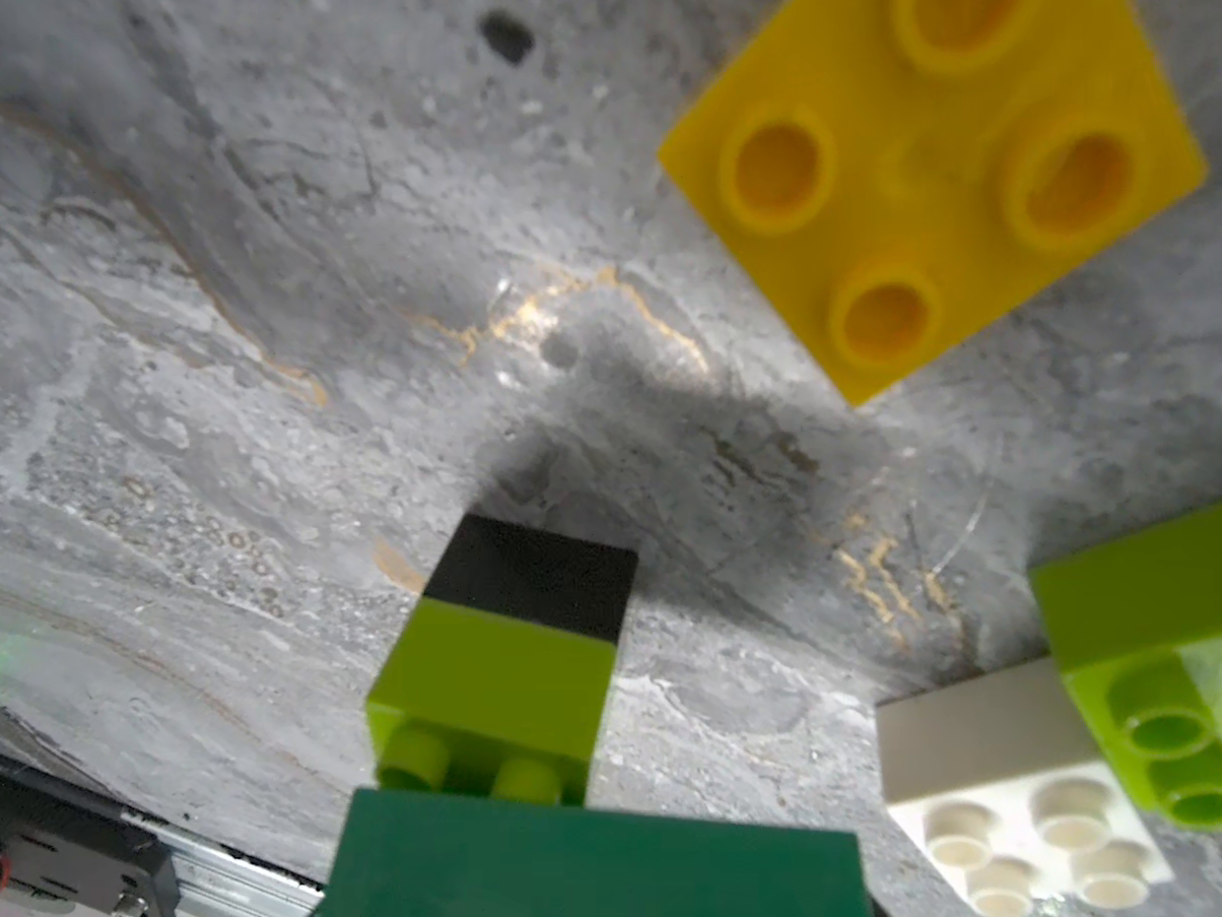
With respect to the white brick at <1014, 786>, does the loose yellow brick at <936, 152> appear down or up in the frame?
up

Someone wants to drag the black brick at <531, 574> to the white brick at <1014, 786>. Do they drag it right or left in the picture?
right

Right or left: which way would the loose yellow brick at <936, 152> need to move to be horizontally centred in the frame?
left

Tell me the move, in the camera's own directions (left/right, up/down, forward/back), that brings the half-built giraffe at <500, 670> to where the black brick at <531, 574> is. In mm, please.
3 mm right / 12 mm up / 14 mm forward

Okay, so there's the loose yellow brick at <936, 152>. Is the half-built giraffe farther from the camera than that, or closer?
farther

